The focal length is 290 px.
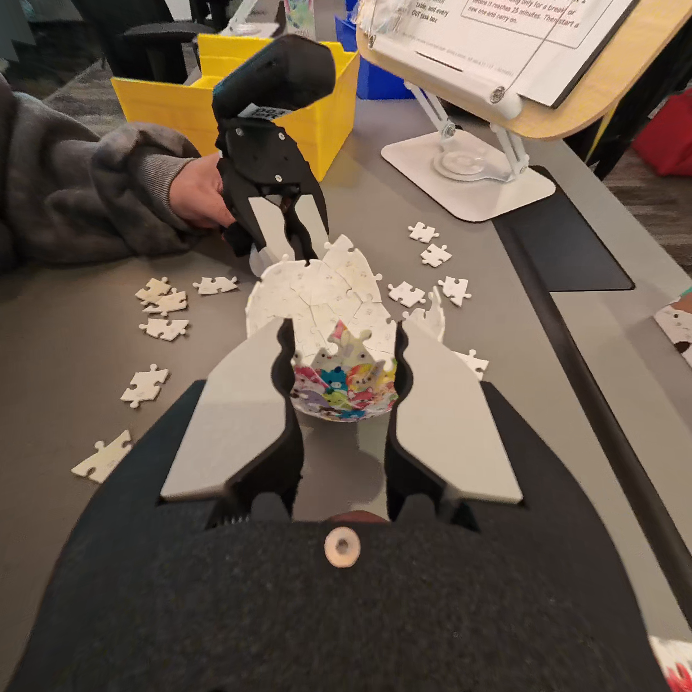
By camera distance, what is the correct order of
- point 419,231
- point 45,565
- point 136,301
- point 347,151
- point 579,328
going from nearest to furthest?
point 45,565 < point 579,328 < point 136,301 < point 419,231 < point 347,151

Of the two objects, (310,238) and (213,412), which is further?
(310,238)

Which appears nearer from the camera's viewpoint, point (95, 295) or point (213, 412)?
point (213, 412)

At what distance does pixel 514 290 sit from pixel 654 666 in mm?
313

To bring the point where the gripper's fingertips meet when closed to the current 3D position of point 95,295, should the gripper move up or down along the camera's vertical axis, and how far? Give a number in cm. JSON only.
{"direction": "up", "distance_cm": 4.3}

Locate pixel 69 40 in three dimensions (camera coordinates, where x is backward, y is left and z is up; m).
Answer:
(-2.989, 2.844, 3.148)

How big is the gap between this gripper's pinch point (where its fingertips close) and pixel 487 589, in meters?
0.112

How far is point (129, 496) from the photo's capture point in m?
0.059

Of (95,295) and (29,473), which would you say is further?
(95,295)

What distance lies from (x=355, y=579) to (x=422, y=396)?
1.98 inches

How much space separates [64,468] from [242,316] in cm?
17.5

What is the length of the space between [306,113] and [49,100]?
3560 mm

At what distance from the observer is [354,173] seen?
434 mm

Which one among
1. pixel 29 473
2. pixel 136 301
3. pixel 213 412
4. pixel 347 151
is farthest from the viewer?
pixel 347 151

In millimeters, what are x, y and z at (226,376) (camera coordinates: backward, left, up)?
(-91, 38, -9)

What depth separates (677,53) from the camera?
1.840 ft

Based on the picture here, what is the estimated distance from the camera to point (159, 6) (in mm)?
1027

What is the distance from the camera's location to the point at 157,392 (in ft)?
0.801

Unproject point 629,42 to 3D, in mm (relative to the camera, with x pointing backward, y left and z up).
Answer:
(-205, -199, 214)

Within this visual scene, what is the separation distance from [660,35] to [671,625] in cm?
36.9

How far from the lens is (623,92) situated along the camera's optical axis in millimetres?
214

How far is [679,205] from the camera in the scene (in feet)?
4.954

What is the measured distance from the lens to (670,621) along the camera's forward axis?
16.6cm

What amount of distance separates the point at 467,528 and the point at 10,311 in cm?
43.9

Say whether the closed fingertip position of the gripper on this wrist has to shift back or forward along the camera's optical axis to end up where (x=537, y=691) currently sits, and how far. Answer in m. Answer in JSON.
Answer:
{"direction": "back", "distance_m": 0.107}

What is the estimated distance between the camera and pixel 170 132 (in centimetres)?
30.5

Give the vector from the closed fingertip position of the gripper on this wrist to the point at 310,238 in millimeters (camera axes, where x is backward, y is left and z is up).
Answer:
(-128, 32, 90)
